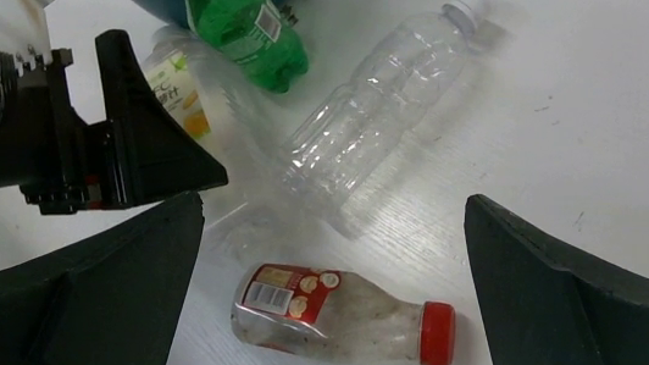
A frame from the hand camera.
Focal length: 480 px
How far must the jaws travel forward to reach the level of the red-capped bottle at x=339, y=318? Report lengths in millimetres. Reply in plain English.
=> About 31 millimeters, forward only.
